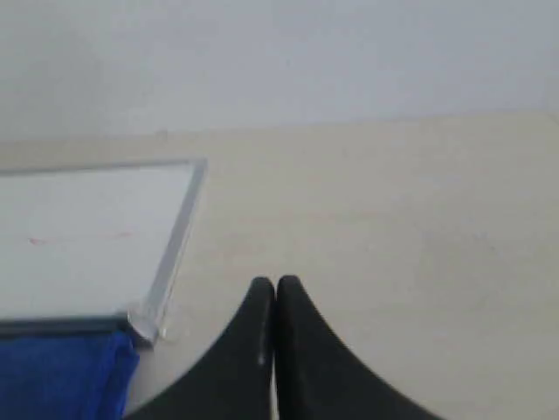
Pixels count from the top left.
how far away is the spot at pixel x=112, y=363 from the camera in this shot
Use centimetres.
31.1 cm
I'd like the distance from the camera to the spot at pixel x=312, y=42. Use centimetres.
59.7 cm
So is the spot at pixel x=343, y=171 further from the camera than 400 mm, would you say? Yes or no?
Yes
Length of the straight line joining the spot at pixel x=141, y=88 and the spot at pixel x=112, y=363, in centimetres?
43.4 cm
